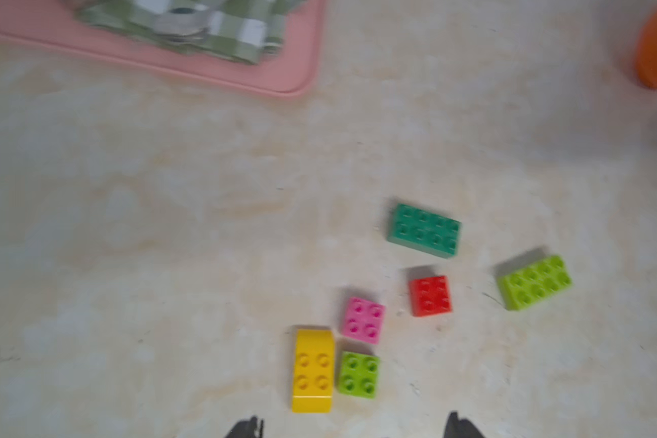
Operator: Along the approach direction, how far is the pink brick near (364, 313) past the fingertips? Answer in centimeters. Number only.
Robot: 16.5
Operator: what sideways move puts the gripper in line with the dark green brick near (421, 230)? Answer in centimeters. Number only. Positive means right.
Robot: 6.9
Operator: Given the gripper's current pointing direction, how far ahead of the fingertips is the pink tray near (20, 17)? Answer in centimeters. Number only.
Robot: 27.9
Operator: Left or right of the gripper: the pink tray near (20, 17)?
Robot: left
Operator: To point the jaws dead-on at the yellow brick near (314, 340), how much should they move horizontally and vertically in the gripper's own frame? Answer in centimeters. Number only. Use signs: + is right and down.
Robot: [-2.5, 10.9]
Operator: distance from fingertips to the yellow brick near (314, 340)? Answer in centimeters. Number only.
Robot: 18.8
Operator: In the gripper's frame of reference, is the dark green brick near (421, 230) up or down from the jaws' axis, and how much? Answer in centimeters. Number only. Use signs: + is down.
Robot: 4.3
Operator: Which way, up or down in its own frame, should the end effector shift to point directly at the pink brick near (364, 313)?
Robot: down
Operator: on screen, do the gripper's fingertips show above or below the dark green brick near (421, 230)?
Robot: below
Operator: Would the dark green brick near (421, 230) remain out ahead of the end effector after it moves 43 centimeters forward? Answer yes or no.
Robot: no
